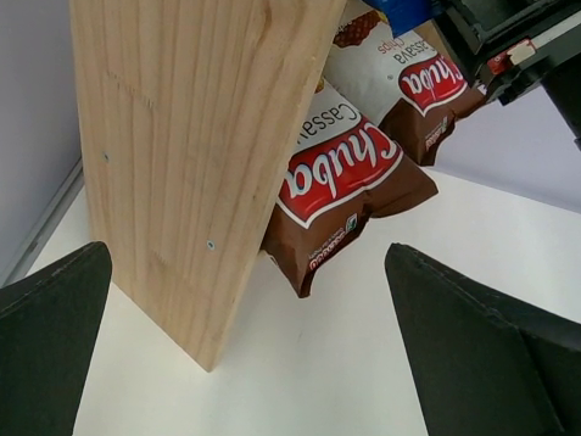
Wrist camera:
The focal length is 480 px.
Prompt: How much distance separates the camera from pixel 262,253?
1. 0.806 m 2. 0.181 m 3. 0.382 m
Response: 3.

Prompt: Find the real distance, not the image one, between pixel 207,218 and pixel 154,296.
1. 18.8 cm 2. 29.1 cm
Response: 1.

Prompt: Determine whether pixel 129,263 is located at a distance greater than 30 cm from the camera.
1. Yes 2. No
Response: 1.

